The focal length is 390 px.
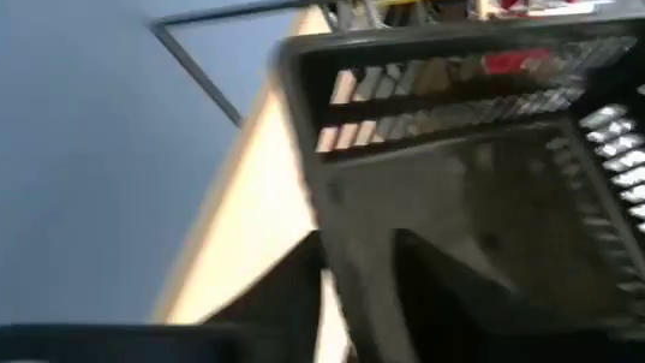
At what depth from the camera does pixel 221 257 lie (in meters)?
0.18

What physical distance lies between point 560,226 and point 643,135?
4.6 cm

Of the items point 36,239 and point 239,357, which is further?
point 36,239

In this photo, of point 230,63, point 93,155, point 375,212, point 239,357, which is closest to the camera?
point 239,357

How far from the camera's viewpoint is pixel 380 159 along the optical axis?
150mm

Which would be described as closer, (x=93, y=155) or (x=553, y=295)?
(x=553, y=295)

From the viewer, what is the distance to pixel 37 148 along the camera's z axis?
0.24m

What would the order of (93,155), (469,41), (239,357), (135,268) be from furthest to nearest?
(135,268) > (93,155) > (469,41) > (239,357)

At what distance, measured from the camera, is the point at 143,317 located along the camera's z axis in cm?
31.7

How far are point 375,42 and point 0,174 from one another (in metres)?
0.24

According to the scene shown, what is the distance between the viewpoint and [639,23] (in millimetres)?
126

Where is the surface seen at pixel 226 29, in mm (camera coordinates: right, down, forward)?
(-91, -144, 367)

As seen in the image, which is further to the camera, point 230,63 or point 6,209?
point 230,63

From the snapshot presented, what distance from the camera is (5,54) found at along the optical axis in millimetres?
219

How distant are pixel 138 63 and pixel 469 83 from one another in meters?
0.26

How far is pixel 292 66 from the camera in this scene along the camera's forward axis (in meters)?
0.10

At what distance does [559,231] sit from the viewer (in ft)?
0.51

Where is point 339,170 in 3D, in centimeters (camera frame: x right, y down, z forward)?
(0.6, -0.4, 14.4)

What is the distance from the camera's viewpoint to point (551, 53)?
4.98 inches

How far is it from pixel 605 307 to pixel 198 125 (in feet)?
1.03

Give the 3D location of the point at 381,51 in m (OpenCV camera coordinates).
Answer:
(0.016, -0.035, 0.103)

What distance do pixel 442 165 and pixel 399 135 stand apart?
23mm
